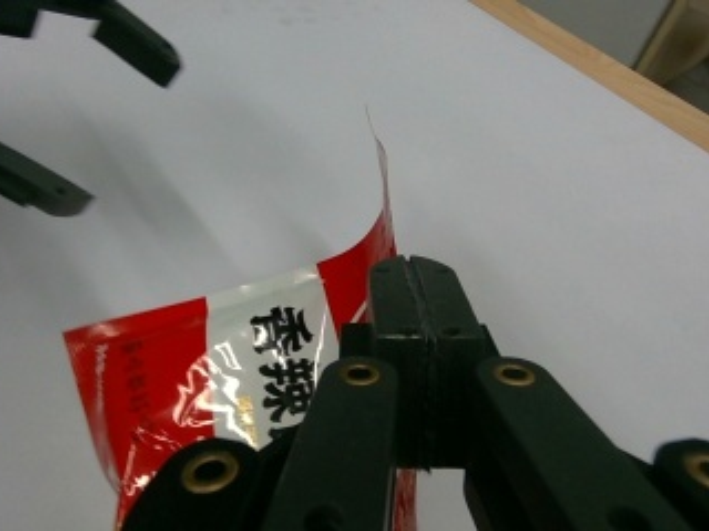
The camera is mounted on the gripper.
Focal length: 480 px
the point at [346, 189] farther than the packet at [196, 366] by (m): 0.10
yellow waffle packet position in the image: No yellow waffle packet in view.
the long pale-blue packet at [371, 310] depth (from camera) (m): No long pale-blue packet in view.
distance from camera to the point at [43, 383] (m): 0.22
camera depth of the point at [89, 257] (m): 0.27
